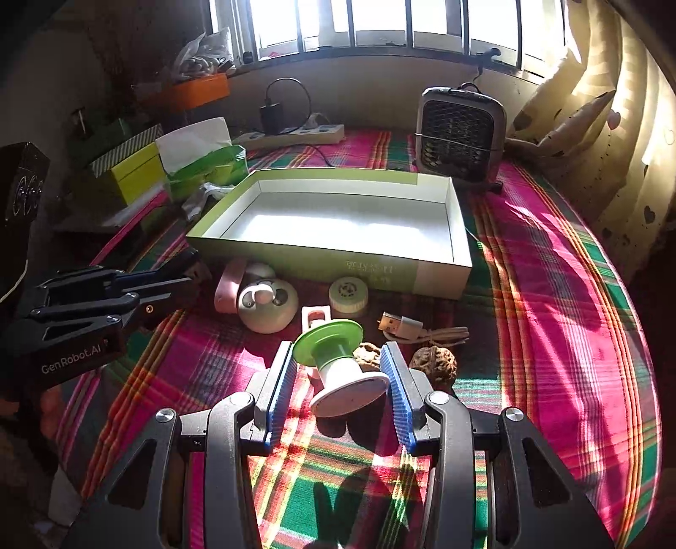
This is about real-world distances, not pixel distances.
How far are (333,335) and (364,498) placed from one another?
0.092m

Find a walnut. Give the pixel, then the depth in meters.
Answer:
[433,362], 0.129 meters

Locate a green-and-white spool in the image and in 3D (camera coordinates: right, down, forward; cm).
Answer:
(339, 365), at (0.2, 3.2, 9.8)

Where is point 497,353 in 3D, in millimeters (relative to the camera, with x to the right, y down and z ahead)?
(112, 48, 150)

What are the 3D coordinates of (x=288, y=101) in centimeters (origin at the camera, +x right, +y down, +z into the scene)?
(-12.6, -48.6, 56.3)

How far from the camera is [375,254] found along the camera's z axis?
6.74 inches

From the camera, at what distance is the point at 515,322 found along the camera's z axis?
16.3 centimetres

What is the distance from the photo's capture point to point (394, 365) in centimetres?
9.9

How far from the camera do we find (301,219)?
27.1 centimetres

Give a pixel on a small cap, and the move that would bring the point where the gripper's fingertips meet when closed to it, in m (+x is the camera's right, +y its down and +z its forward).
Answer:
(347, 294), offset (0.007, -0.029, 0.046)

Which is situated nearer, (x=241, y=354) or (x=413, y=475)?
(x=413, y=475)

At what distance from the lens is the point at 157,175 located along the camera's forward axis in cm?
47.3

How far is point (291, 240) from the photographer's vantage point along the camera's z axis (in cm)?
24.6

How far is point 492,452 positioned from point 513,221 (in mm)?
280

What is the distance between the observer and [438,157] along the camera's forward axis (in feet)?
0.956

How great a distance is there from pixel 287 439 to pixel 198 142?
16.39 inches

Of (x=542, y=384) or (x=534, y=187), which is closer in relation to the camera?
(x=542, y=384)

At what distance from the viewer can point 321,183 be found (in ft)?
0.977

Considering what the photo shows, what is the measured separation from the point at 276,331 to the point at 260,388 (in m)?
0.095

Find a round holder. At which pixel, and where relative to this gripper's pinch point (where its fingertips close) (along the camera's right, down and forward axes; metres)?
(267, 305), offset (-0.048, -0.022, 0.046)

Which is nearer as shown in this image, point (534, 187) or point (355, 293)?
point (355, 293)
